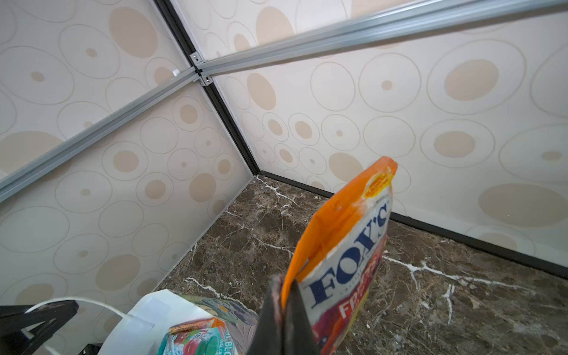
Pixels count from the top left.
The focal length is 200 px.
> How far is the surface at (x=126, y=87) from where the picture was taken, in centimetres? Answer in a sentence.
The surface at (x=126, y=87) has a depth from the camera of 52.8 centimetres.
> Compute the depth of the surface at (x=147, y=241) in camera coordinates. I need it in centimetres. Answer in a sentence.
The surface at (x=147, y=241) is at a depth of 64.2 centimetres.
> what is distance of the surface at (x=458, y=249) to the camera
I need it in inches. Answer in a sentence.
In this image, the depth of the surface at (x=458, y=249) is roughly 16.8 inches.
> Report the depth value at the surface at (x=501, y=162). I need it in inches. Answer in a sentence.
Relative to the camera, the surface at (x=501, y=162) sits at a depth of 13.0 inches.
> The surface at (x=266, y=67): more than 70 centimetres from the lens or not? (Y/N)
N
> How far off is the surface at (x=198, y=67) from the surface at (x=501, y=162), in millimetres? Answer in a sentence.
The vector from the surface at (x=501, y=162) to the surface at (x=198, y=67) has a length of 740 millimetres.
